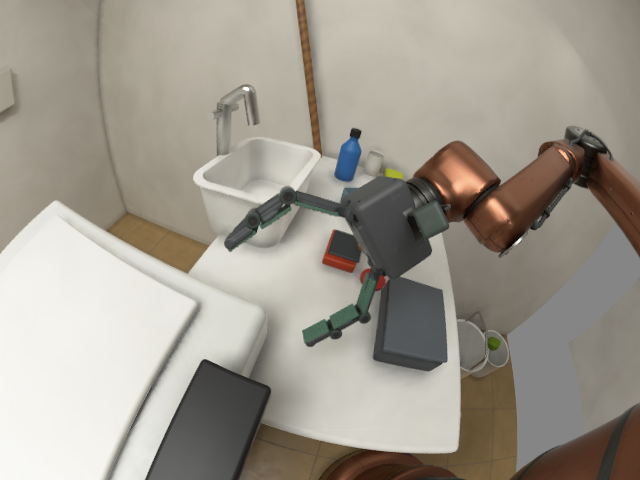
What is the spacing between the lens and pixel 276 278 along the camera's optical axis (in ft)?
1.513

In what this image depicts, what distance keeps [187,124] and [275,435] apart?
155.9 centimetres

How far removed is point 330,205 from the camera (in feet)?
0.761

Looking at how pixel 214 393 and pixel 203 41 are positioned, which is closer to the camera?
pixel 214 393

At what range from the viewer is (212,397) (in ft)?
0.594

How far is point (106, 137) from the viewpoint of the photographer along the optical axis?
1.154m

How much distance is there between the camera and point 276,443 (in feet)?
2.625

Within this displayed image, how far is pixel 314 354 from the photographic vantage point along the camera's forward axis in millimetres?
363

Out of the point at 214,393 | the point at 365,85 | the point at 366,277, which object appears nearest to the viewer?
the point at 214,393

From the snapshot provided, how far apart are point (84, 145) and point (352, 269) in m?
1.876

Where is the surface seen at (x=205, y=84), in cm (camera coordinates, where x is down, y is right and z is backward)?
(-70.8, -52.1, -85.3)

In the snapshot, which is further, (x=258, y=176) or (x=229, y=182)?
(x=258, y=176)

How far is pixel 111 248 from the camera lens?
1.065ft

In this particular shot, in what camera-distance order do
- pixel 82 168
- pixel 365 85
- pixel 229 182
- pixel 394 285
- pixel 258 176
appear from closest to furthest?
1. pixel 394 285
2. pixel 229 182
3. pixel 258 176
4. pixel 365 85
5. pixel 82 168

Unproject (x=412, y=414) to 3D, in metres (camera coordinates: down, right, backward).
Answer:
(0.285, 0.151, -0.302)

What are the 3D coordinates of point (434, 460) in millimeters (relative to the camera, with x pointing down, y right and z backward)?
(1141, 593, -773)

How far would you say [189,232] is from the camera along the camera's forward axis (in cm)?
154.4

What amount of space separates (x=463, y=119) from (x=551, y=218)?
0.708m

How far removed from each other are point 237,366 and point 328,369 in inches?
6.09

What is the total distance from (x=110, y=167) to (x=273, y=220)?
1.975 metres

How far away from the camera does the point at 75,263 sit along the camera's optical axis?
0.263 metres

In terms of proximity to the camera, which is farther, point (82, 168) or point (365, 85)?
point (82, 168)

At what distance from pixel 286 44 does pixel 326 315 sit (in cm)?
92.6
